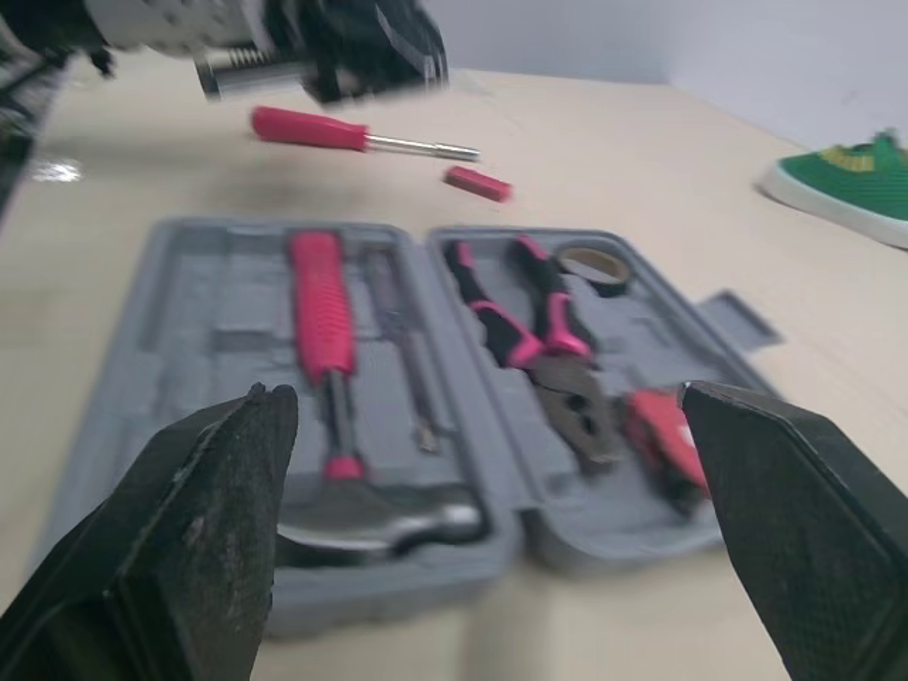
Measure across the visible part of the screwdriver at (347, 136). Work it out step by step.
Real size ≈ 17.5 cm
Edges: (252, 121), (477, 158)
Size in pixels = √((477 - 252)² + (158 - 121)²) = 228 px
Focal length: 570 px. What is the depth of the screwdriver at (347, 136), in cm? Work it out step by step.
Distance from the camera = focal length × real size / size in pixels = 570 × 17.5 / 228 = 43.8 cm
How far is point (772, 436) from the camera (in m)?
0.07
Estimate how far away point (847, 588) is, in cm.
6.1
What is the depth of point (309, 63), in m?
0.23
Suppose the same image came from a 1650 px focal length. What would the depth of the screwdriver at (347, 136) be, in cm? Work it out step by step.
Distance from the camera = focal length × real size / size in pixels = 1650 × 17.5 / 228 = 126.6 cm
